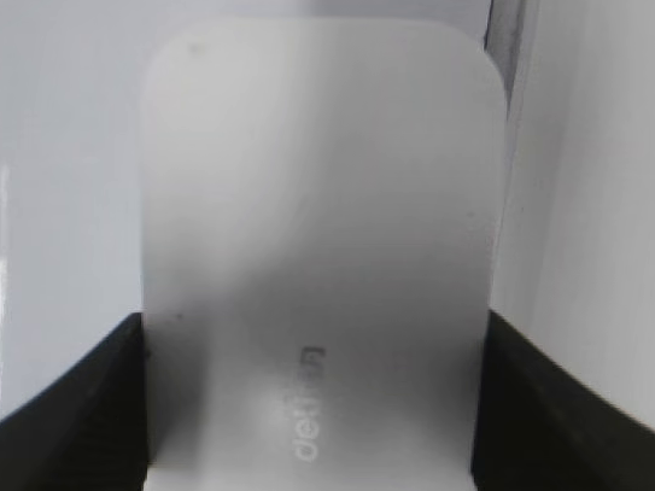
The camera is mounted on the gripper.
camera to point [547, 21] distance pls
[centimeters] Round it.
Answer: 24 centimeters.
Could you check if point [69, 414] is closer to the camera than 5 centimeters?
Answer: No.
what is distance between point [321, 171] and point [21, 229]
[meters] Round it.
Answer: 0.22 meters.
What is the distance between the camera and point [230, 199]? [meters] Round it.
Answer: 0.10 meters.
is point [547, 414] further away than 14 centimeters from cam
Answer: No.
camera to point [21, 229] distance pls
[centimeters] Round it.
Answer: 27 centimeters.
